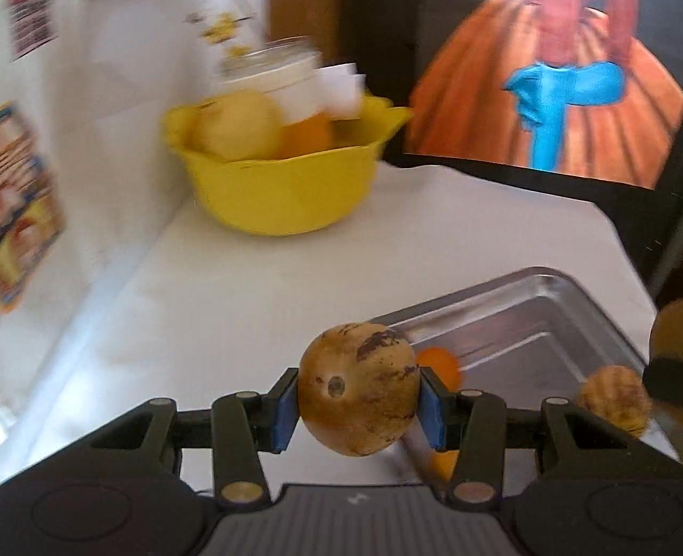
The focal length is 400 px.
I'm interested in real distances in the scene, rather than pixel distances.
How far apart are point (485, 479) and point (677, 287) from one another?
1.06 m

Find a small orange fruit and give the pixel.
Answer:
(440, 363)

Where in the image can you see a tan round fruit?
(612, 400)

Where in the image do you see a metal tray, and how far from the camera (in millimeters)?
(530, 316), 267 millimeters

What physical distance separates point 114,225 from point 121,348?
0.09 m

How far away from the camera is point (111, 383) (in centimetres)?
22.4

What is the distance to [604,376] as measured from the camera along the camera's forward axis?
0.20 m

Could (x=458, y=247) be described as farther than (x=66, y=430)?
Yes

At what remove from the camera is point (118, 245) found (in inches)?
10.67

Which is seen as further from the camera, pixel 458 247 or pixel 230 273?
pixel 458 247

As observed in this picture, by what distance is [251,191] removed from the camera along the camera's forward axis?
276 millimetres

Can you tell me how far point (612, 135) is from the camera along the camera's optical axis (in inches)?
24.08

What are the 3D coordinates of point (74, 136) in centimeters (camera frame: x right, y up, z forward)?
(-17.2, 9.0, 20.0)

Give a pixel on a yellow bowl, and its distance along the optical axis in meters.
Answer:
(275, 189), 0.273 meters

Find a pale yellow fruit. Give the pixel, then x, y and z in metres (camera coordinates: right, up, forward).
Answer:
[237,124], at (-0.066, 0.096, 0.230)

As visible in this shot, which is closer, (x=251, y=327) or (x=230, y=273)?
(x=251, y=327)

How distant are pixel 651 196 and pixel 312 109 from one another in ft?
2.74

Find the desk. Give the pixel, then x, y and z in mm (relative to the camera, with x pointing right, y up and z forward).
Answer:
(259, 285), at (-63, -5, 301)

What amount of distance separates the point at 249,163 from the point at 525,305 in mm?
222

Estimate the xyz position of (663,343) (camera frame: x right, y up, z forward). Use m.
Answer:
(0.150, -0.030, 0.138)

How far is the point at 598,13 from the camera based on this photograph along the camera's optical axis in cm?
46.2

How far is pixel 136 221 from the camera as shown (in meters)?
0.30

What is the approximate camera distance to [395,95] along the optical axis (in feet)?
2.00
